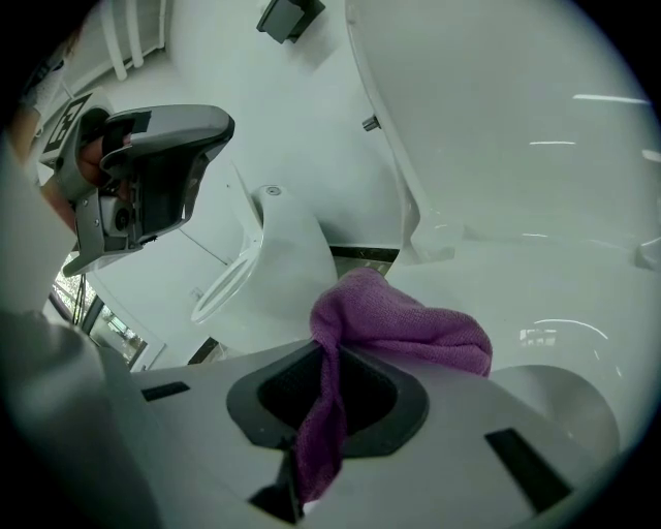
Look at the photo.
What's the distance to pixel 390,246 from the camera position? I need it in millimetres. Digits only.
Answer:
713
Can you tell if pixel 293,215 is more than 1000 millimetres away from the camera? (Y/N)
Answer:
N.
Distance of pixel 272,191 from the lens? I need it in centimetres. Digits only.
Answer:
50.8
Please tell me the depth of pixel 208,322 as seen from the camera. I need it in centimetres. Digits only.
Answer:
43.4
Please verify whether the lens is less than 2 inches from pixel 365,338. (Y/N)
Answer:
N.
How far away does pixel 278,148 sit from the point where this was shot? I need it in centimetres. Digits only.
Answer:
68.6
